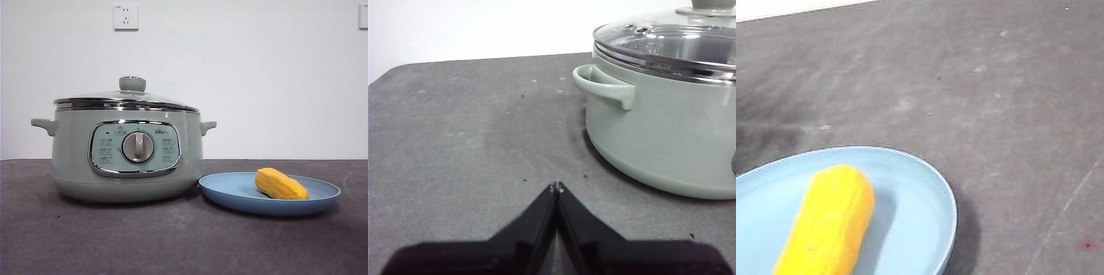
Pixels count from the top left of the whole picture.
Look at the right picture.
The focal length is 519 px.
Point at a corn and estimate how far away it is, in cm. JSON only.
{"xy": [822, 251], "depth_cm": 27.3}
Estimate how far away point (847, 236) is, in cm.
29.2
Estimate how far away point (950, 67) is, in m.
0.511
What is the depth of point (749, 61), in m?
0.643
